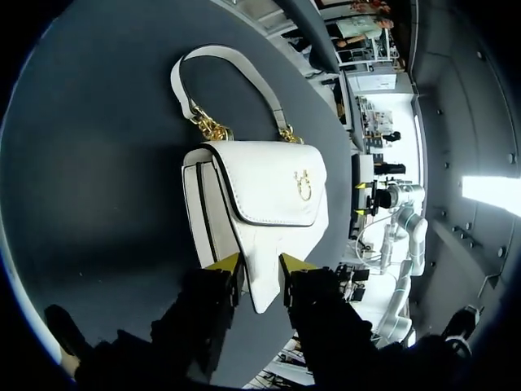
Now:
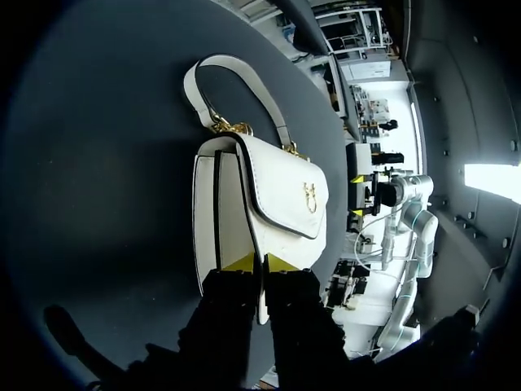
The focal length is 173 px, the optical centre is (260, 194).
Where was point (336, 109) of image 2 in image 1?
[343, 122]
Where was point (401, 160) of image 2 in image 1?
[403, 171]
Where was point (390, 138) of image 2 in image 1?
[393, 149]
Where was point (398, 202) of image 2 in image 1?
[393, 205]
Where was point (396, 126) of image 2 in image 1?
[399, 138]
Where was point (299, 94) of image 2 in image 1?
[322, 119]
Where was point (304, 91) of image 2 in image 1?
[324, 116]
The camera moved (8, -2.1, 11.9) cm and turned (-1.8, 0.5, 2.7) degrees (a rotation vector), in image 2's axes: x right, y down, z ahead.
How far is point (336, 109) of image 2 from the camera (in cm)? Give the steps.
In image 1: (343, 122)
Lens distortion: too large to triangulate
Estimated depth ≈ 133.6 cm
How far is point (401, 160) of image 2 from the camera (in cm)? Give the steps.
In image 1: (403, 171)
Lens distortion: too large to triangulate
Estimated depth ≈ 283.9 cm
